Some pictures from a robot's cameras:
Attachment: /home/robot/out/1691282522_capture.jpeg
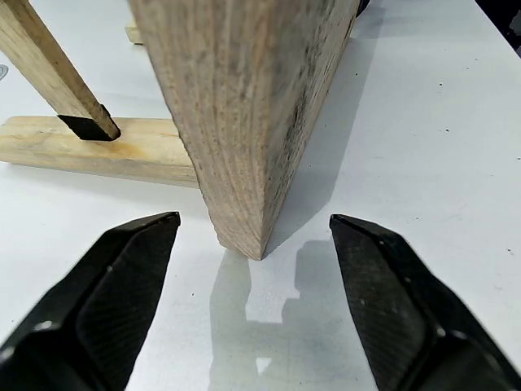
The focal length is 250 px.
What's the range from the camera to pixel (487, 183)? 145 mm.
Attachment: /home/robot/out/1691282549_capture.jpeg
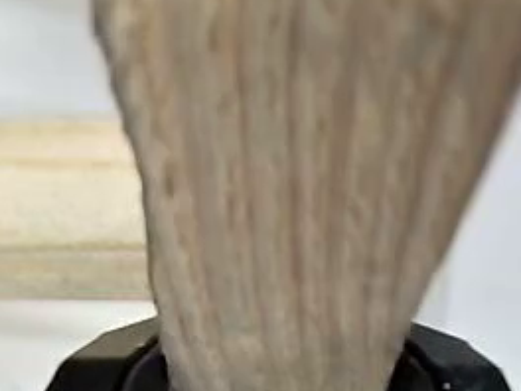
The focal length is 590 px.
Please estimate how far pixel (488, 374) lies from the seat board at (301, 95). 39 mm.
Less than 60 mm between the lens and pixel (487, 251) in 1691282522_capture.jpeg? No.
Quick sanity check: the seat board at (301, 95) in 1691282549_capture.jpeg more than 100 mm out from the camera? No.
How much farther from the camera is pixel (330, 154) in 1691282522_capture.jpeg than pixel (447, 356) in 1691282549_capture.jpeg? 99 mm.
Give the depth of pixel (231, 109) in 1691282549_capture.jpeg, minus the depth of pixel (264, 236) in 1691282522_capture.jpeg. -58 mm.
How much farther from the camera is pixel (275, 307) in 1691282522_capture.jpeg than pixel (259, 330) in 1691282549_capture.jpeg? 53 mm.
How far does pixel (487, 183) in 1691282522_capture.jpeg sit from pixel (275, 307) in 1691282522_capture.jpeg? 144 mm.
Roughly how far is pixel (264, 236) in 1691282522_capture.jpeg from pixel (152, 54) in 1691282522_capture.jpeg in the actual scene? 81 mm.
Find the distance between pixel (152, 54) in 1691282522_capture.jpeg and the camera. 52 mm.
